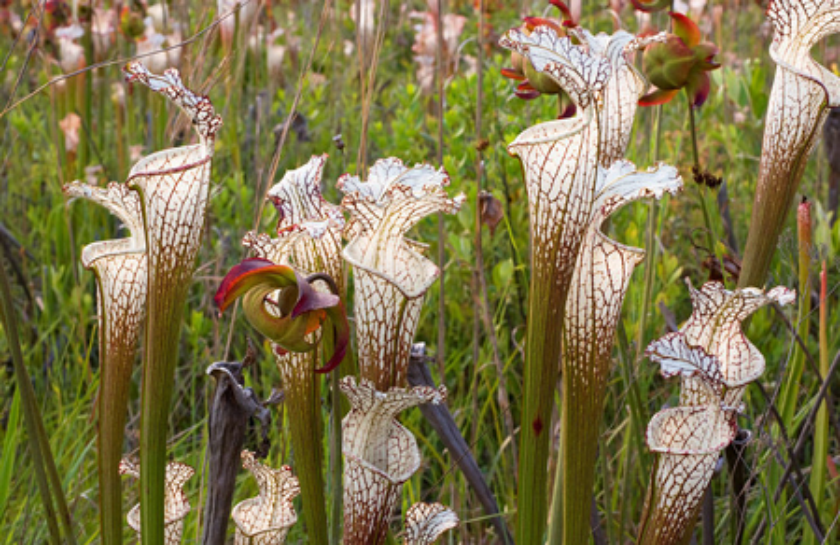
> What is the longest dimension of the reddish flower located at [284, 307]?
89 mm
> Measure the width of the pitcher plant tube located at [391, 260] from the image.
64 mm
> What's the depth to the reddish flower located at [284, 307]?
834 mm
